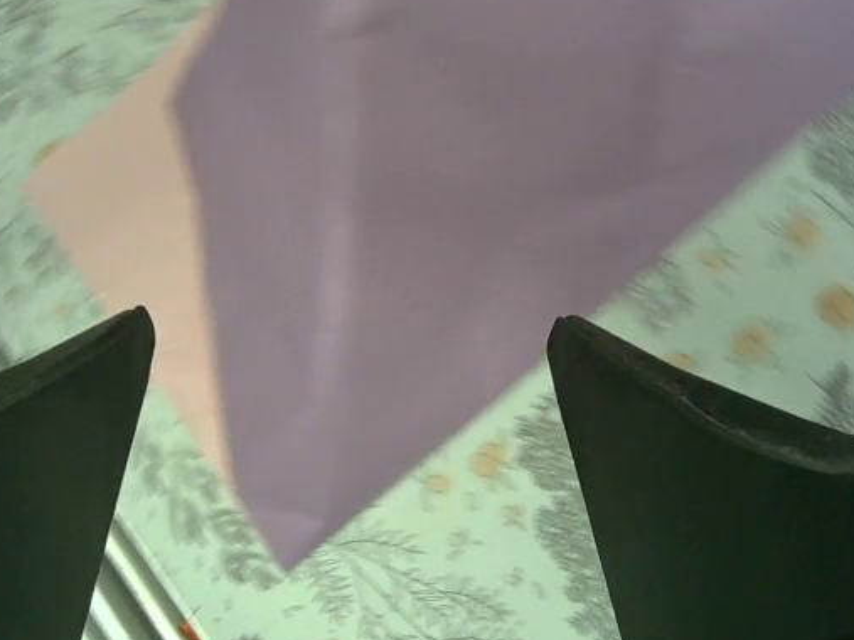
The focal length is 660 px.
The side-to-side move that centers the gripper on the purple paper near (679, 19) is 16.2cm to the right.
For the fingertips to be even with the purple paper near (679, 19), the arm must advance 21.5cm.
